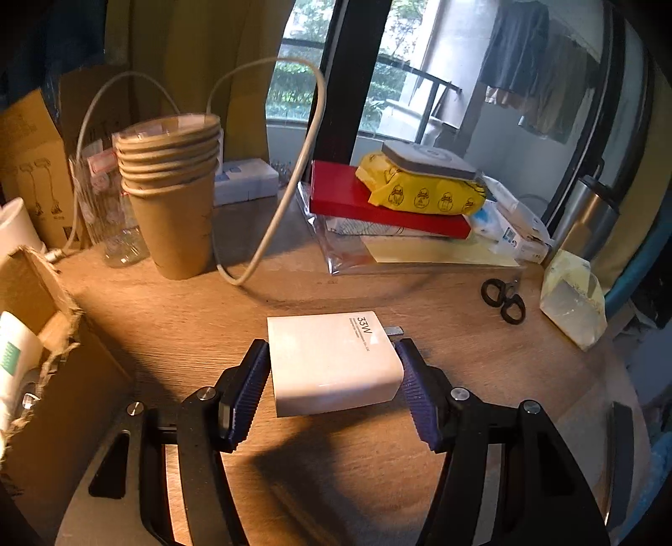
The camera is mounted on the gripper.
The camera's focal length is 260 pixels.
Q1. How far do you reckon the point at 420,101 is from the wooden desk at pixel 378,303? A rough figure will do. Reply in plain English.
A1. ~2184 mm

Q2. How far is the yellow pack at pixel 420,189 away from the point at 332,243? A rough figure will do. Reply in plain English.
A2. Estimated: 99 mm.

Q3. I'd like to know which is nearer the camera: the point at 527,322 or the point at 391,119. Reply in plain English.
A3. It's the point at 527,322.

